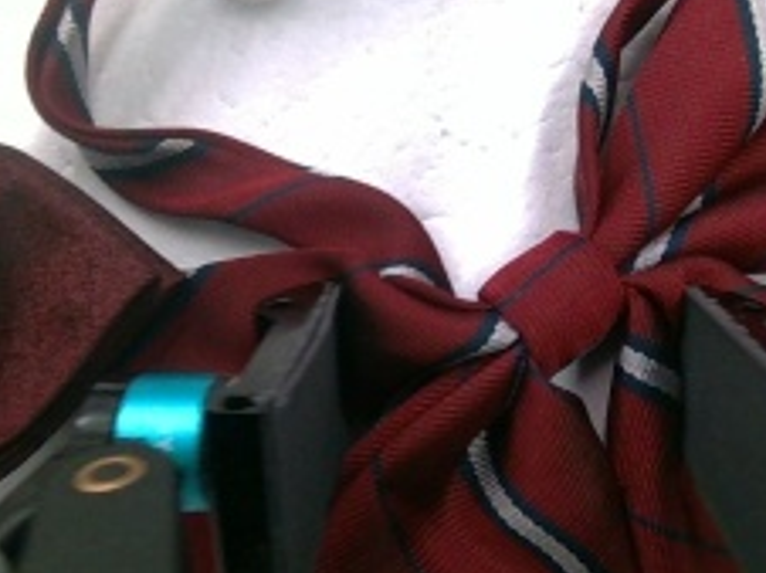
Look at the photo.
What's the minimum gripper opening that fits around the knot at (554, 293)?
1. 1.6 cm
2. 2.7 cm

1. 1.6 cm

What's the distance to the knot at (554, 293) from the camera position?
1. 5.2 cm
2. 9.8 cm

2. 9.8 cm

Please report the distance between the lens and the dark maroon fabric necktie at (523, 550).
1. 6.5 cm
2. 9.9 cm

2. 9.9 cm

